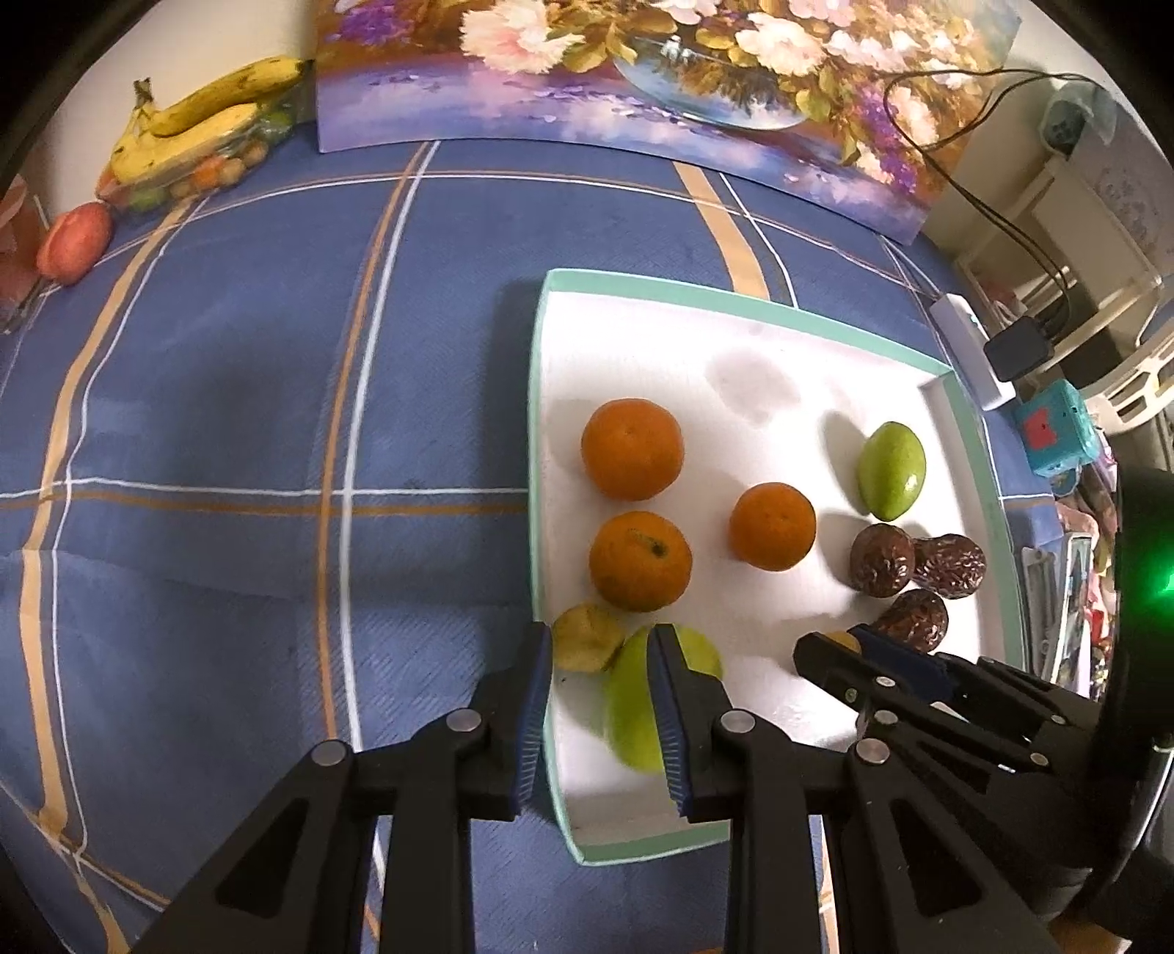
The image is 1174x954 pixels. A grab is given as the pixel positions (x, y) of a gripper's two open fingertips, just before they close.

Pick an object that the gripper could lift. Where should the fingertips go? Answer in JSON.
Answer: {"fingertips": [[727, 473], [784, 598]]}

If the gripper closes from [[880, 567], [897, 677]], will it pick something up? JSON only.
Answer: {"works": false, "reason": "finger_hits_object"}

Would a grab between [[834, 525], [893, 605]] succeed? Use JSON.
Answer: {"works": true}

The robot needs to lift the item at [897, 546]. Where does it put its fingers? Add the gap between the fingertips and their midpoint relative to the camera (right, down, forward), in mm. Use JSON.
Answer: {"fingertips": [[852, 510], [878, 621]], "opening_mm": 57, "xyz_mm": [133, 24, 189]}

